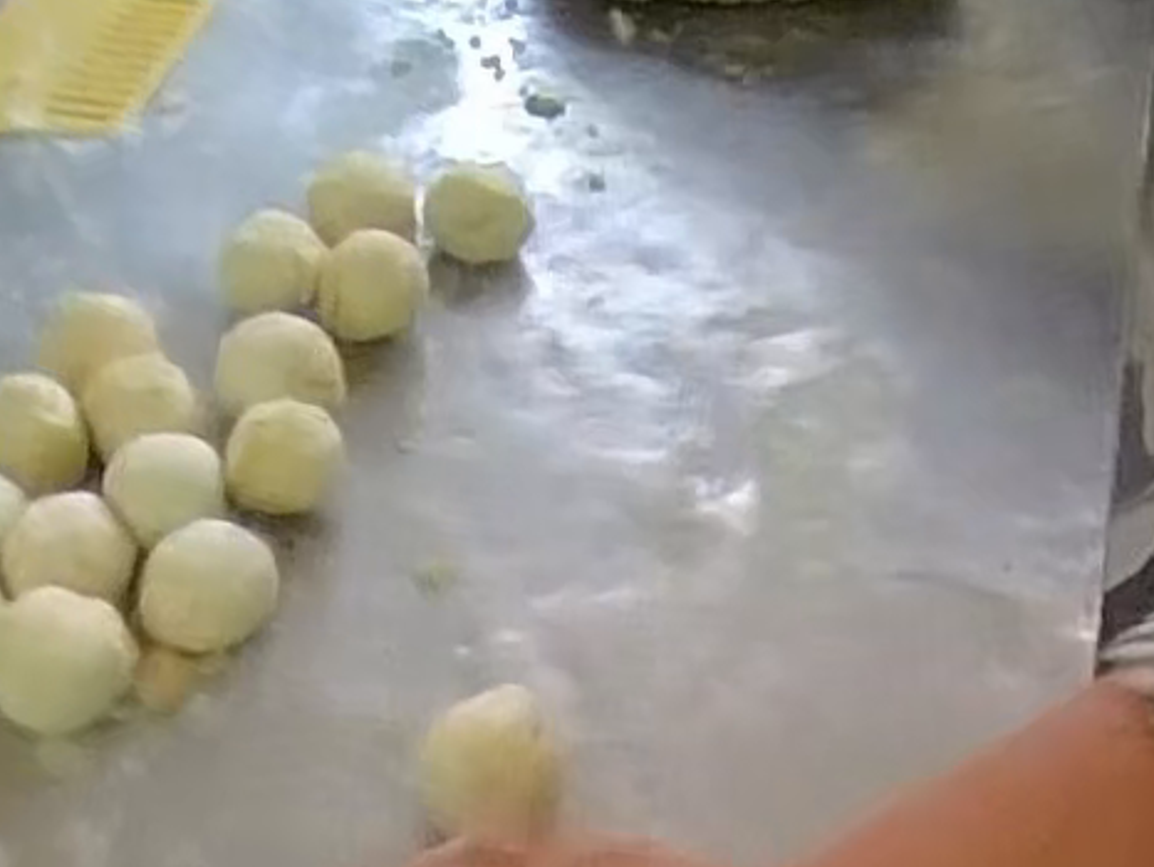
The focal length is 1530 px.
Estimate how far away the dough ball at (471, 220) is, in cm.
68.3
